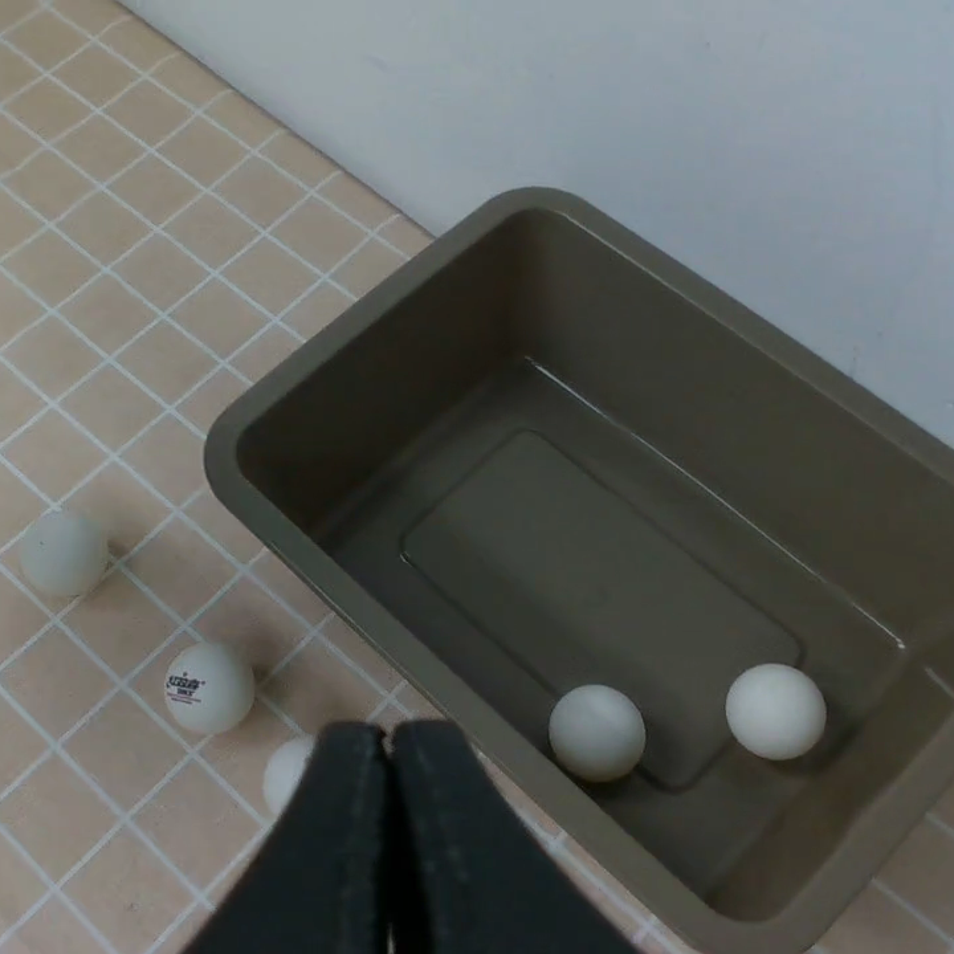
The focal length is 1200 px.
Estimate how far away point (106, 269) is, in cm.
67.7
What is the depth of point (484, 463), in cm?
60.3
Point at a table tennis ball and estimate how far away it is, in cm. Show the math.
Location: (774, 706)
Opposite edges: (776, 664), (776, 759)
Size in pixels = 759 − 664 = 95 px
Actual size ≈ 4.0 cm
Depth = focal length × actual size / size in pixels = 1200 × 4.0 / 95 = 50.5 cm
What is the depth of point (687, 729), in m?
0.532
